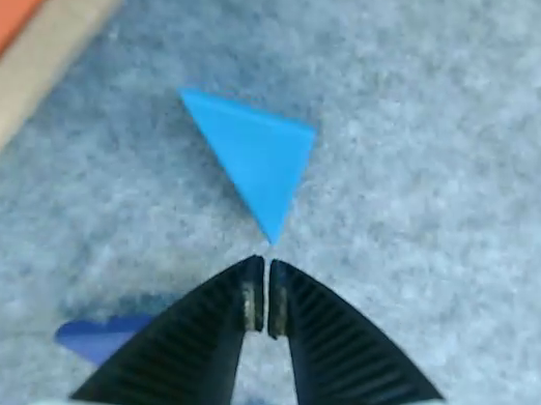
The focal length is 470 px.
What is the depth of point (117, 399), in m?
0.08
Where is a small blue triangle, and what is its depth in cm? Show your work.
Position in the image: (261, 147)
Edges: (224, 168), (298, 122)
Size in the image = sqrt((298 - 224)^2 + (168 - 122)^2) = 87 px
Real size: about 2.2 cm
Depth = focal length * real size / size in the image = 470 * 2.2 / 87 = 11.9 cm
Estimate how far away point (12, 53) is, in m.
0.11
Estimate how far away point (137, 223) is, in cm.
13.4
